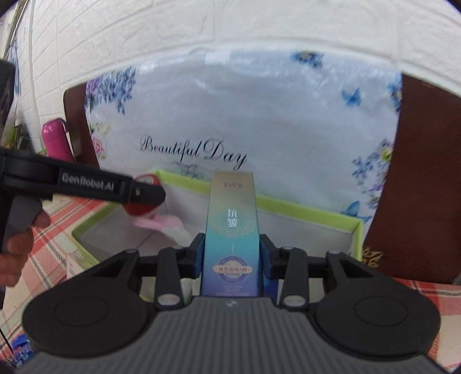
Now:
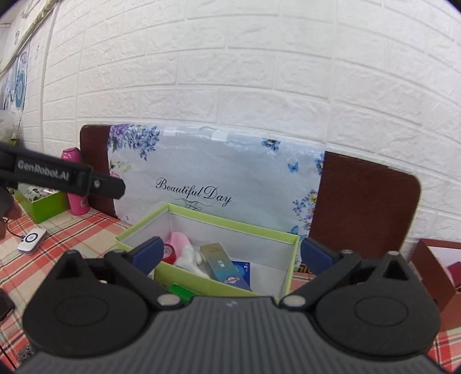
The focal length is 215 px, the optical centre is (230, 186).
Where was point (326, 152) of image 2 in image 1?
[403, 76]
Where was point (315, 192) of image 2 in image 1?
[390, 143]
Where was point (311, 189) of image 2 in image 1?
[382, 138]
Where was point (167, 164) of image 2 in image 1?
[149, 113]
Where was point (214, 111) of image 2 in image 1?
[208, 25]
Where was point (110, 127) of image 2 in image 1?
[86, 83]
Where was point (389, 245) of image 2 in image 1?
out of view
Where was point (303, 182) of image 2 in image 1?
[369, 125]
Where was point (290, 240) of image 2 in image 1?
[347, 226]
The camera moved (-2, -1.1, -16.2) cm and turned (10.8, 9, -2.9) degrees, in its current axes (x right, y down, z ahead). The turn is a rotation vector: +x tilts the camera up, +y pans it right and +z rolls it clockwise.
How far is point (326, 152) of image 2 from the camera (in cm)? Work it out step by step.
Same point in image 1: (403, 76)
Lens distortion: too large to triangulate
Depth ~ 32.7 cm
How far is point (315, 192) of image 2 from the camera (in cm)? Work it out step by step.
Same point in image 1: (390, 143)
Lens distortion: too large to triangulate
Depth ~ 34.9 cm
